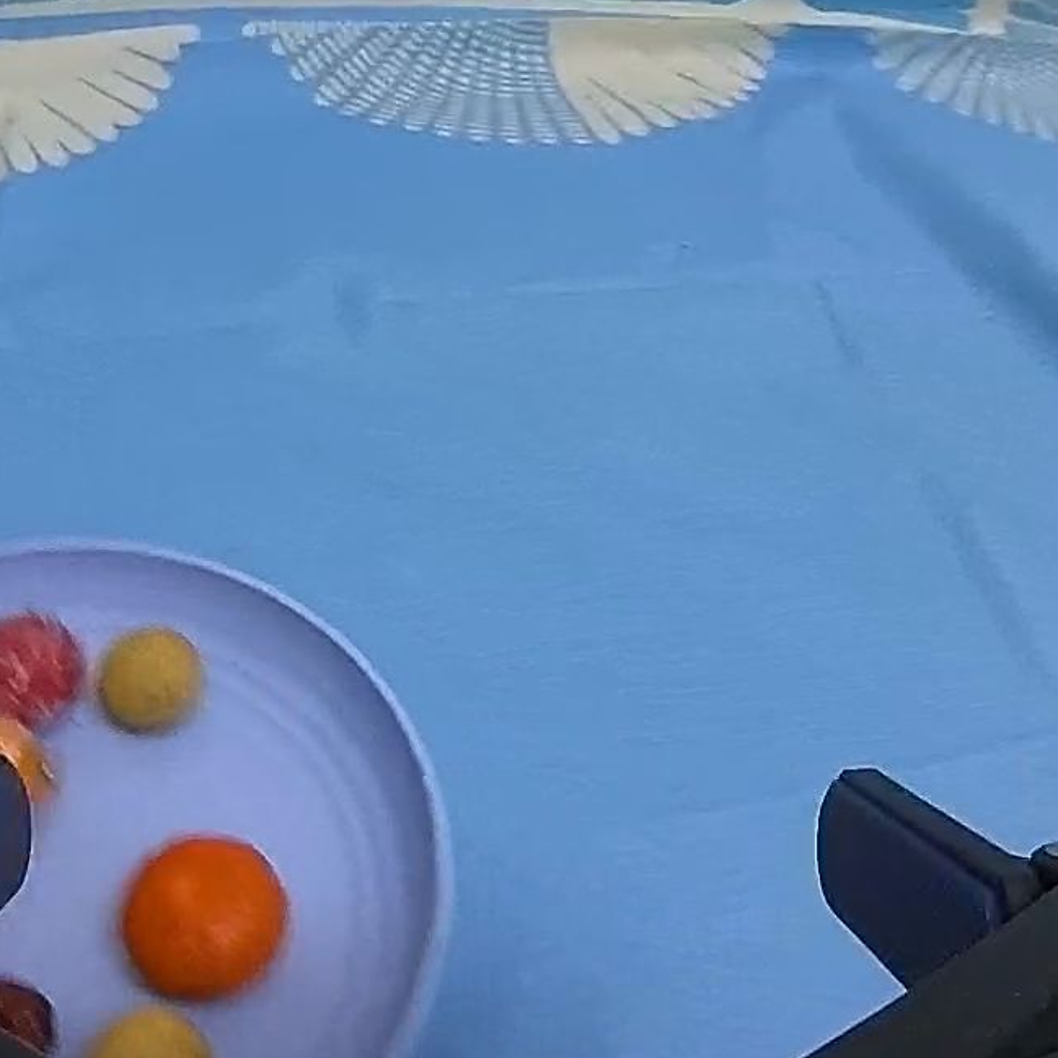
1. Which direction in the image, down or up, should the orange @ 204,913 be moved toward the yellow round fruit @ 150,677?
up
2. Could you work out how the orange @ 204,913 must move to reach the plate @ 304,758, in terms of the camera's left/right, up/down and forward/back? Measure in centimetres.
1.6 centimetres to the right; 2.2 centimetres up; 5.6 centimetres forward
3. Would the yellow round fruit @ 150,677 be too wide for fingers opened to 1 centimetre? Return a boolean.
true
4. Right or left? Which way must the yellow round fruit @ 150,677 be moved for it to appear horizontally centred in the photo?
right
